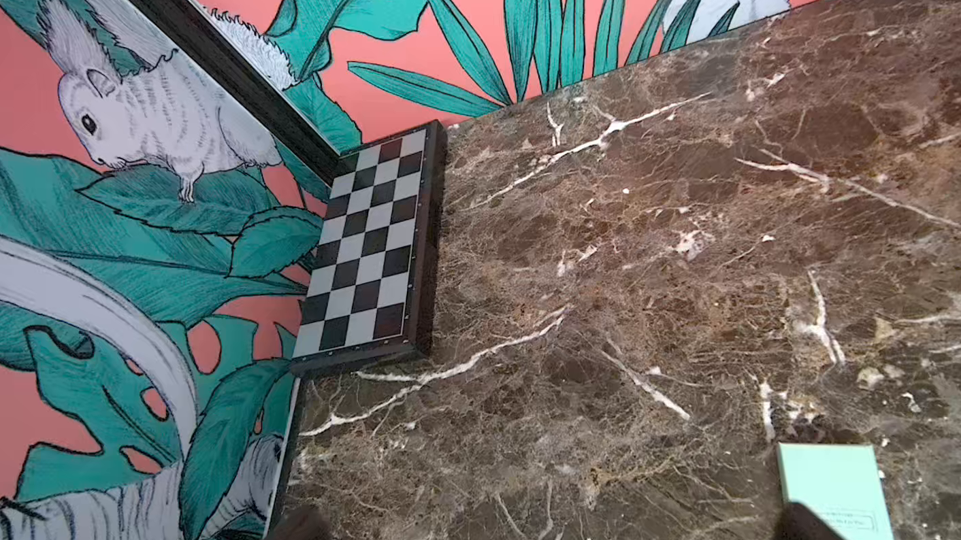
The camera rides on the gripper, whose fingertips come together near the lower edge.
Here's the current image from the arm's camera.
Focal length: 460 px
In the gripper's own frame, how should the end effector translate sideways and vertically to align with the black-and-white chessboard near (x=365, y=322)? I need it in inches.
left: 7.0 inches, then down: 6.3 inches
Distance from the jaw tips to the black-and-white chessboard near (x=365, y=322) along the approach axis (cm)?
32.0 centimeters
